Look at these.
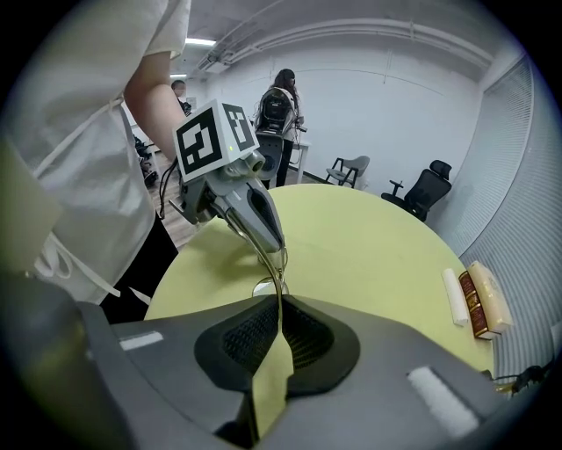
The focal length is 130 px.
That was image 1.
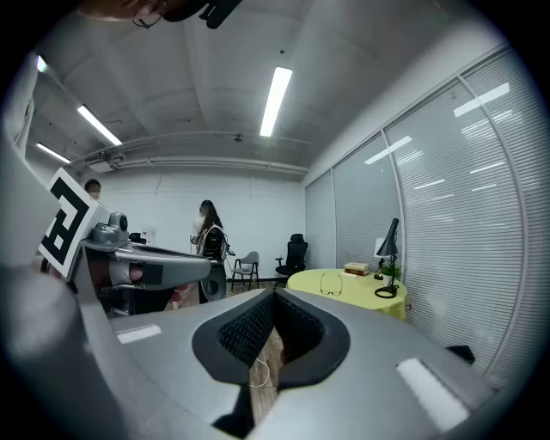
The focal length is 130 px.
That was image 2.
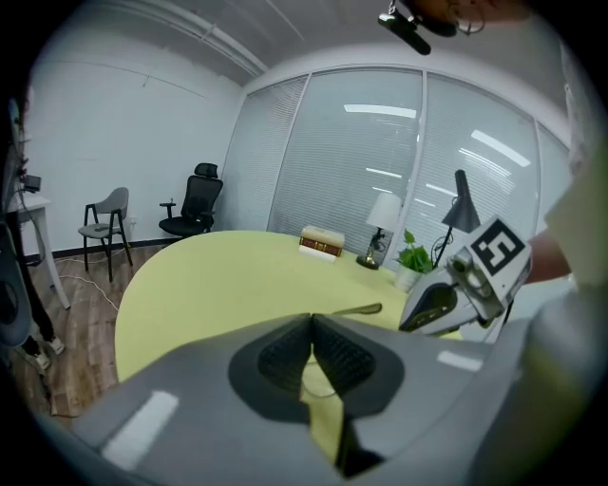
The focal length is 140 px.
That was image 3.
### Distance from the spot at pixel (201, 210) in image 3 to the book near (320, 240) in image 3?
170.5 centimetres

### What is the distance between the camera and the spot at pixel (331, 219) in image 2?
219.2 centimetres

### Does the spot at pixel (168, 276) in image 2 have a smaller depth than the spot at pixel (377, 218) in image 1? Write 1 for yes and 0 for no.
1

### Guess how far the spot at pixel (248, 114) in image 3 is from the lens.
146.1 centimetres

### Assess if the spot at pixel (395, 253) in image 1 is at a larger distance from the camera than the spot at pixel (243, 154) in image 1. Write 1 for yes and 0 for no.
1

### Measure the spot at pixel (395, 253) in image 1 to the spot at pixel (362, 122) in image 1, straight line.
236.5 centimetres

